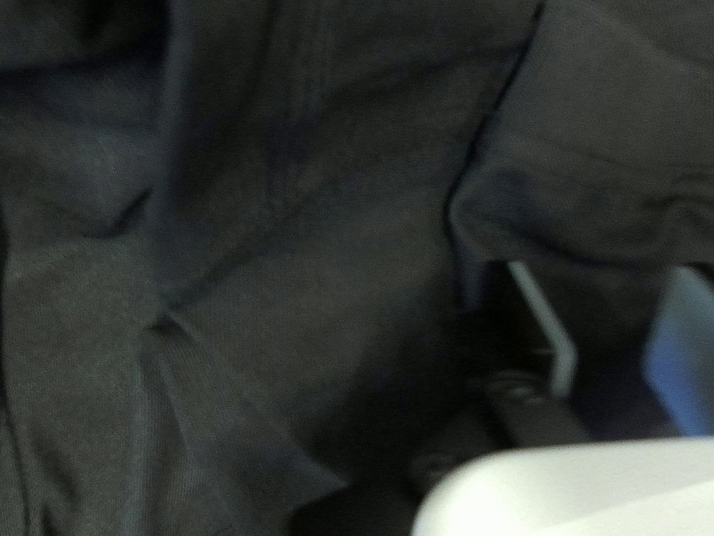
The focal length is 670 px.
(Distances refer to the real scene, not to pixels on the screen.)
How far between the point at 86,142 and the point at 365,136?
2.19 inches

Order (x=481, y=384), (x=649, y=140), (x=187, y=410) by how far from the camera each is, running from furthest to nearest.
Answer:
1. (x=649, y=140)
2. (x=187, y=410)
3. (x=481, y=384)

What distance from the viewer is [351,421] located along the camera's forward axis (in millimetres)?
153

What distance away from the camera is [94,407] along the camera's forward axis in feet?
0.515

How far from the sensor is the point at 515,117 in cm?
15.2

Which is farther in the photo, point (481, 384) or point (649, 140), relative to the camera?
point (649, 140)

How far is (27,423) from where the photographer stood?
6.10 inches

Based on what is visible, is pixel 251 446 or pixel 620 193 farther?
pixel 620 193

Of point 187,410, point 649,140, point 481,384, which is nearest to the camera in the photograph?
point 481,384

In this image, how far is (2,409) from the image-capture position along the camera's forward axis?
0.496 feet

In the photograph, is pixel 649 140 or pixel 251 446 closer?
pixel 251 446

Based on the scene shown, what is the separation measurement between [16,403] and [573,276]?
140 millimetres

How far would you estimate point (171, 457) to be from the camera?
150 mm

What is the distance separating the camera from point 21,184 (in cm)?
12.5

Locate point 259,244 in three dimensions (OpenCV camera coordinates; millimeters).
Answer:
(-21, -5, 140)

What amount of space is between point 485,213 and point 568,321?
0.131 feet

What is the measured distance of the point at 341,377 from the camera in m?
0.150

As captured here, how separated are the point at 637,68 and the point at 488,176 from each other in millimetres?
43

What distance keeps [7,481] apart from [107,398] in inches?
1.24

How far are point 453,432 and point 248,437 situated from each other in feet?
0.187

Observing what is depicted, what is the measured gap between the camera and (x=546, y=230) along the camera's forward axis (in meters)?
0.165

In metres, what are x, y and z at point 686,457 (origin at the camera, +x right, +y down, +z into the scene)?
(0.037, 0.022, 0.076)

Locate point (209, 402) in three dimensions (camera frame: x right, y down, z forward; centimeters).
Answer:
(-3.2, 2.9, 14.1)
